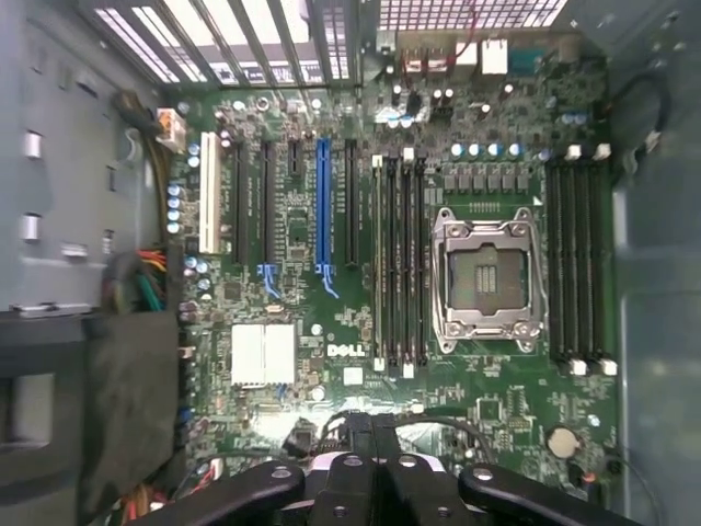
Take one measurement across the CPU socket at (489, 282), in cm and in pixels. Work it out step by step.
Actual size ≈ 8.4 cm
Opposite edges: (489, 220), (489, 339)
Size in pixels = 339 - 220 = 119 px
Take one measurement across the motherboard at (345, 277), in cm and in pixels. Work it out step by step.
Actual size ≈ 30.9 cm
Opposite edges: (183, 284), (611, 268)
Size in pixels = sqrt((611 - 183)^2 + (284 - 268)^2) = 428 px
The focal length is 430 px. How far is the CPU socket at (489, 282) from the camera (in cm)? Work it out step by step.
Distance = focal length * actual size / size in pixels = 430 * 8.4 / 119 = 30.4 cm
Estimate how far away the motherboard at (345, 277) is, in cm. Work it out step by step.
Distance = focal length * actual size / size in pixels = 430 * 30.9 / 428 = 31.0 cm
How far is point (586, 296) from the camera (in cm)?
30.3
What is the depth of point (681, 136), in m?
0.244
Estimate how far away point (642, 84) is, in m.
0.270
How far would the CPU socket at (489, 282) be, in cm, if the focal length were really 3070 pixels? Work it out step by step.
Distance = focal length * actual size / size in pixels = 3070 * 8.4 / 119 = 216.7 cm
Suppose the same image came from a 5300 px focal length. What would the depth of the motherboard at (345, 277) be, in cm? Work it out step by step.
Distance = focal length * actual size / size in pixels = 5300 * 30.9 / 428 = 382.6 cm
